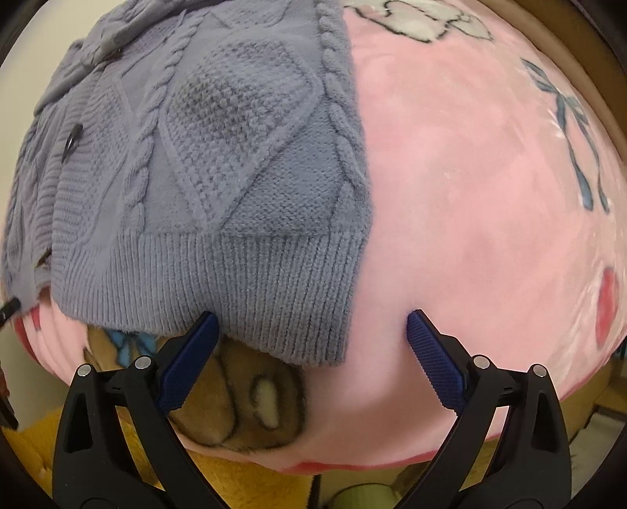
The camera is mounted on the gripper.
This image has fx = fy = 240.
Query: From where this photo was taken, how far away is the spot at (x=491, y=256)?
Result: ~0.11 metres
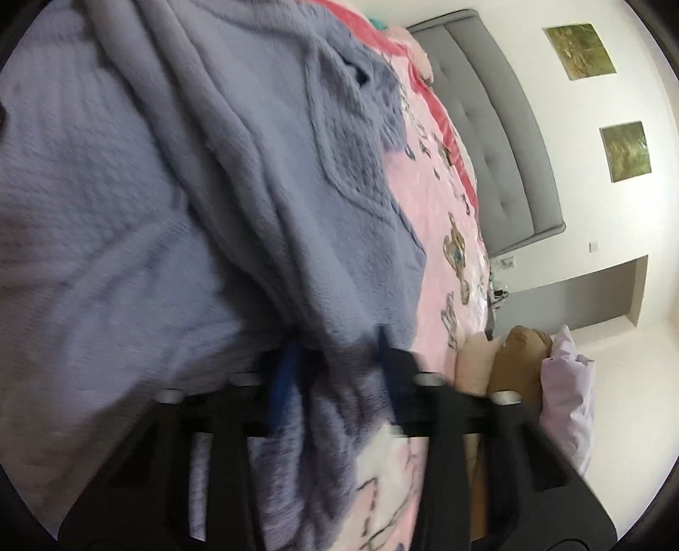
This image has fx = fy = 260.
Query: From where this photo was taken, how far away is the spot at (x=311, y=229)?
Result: ~0.10 metres
